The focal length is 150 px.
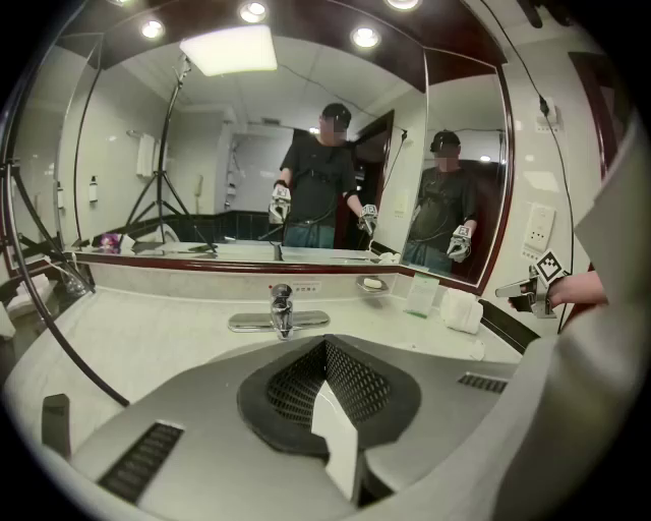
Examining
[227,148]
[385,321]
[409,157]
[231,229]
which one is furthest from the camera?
[231,229]

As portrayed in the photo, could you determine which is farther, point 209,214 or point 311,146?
point 209,214

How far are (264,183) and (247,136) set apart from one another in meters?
0.743

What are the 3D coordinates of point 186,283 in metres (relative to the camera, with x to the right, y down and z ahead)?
(-0.397, 0.075, 0.360)

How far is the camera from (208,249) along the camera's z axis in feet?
2.340

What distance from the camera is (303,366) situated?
7.9 cm

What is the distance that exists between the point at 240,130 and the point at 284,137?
62.7cm

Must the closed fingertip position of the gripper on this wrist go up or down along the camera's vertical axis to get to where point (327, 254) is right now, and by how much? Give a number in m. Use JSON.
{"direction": "up", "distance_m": 0.075}

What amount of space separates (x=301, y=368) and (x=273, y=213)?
0.729 meters

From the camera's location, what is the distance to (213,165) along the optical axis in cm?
132.1

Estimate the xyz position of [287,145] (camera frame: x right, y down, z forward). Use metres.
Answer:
(-0.503, -1.665, 1.915)

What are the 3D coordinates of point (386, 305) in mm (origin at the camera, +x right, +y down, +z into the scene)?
(239, 177, 528)

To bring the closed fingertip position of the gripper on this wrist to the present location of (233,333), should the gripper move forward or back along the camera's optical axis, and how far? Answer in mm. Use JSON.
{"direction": "forward", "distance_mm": 209}

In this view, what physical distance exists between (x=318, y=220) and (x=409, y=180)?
65.1 cm

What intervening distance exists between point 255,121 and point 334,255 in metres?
1.953

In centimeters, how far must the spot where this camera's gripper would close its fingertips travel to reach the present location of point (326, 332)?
30.6

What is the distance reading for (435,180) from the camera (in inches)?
17.80

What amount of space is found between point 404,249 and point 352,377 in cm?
57.0

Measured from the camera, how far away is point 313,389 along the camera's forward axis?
87 mm

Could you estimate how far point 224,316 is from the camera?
359mm

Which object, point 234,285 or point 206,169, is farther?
point 206,169

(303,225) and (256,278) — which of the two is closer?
(256,278)

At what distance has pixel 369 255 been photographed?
108.9cm

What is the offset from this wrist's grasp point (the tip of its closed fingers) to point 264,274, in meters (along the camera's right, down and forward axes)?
(-0.170, -0.007, 0.309)

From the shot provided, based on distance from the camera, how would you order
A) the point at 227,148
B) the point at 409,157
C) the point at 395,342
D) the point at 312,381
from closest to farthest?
1. the point at 312,381
2. the point at 395,342
3. the point at 409,157
4. the point at 227,148

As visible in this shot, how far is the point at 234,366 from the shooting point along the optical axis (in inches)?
2.49

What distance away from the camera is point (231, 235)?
218.1 cm
